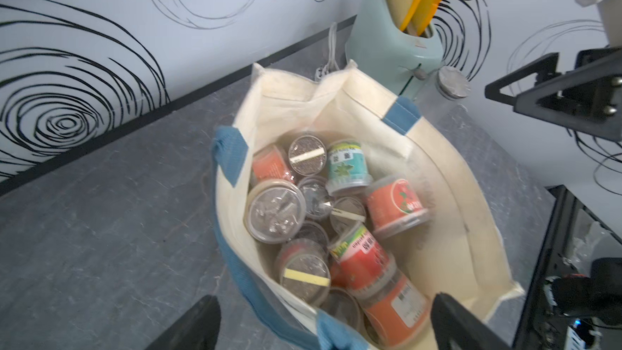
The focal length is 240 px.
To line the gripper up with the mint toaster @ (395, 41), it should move 12 cm right and 9 cm up.
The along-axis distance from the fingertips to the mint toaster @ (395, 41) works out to 41 cm.
